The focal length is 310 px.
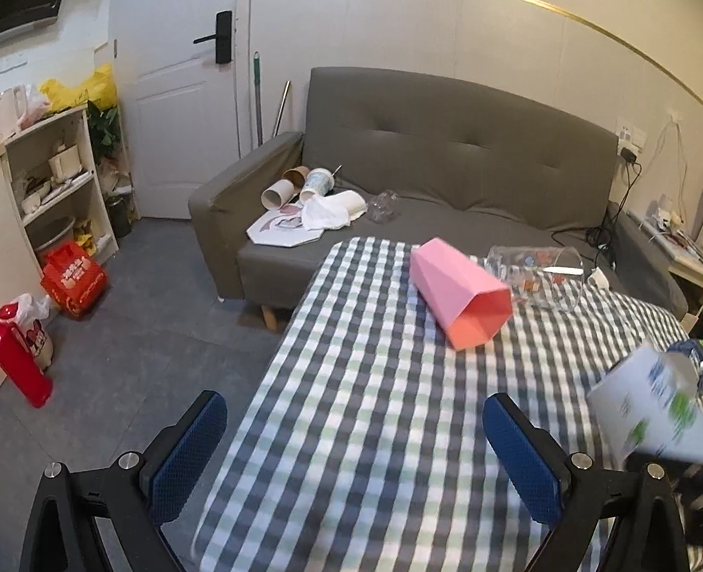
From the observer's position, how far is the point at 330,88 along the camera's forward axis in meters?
0.942

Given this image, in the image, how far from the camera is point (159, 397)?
28.74 inches

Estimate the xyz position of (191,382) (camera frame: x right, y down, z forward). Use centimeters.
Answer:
(-46.1, 27.0, 78.6)

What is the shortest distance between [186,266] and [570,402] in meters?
1.352

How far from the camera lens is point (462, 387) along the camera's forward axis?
22.4cm

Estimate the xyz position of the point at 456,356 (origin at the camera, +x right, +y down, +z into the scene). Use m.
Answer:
(0.089, 0.058, 0.249)

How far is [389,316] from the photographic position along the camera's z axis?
11.18 inches

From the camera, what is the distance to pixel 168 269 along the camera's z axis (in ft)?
3.907

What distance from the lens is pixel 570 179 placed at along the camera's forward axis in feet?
2.856

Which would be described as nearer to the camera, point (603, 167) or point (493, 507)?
point (493, 507)

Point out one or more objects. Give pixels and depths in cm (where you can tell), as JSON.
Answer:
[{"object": "pink faceted cup", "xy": [460, 301], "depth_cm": 23.1}, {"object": "clear printed cup", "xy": [539, 275]}, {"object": "grey sofa", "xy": [442, 161], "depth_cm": 97.3}]

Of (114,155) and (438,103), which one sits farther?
(114,155)

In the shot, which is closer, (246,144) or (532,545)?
(532,545)

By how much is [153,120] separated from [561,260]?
173.9 cm

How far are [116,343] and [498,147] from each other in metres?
1.478

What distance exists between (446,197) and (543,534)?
1.034m

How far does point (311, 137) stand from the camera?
1035 mm

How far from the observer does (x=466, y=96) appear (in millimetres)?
858
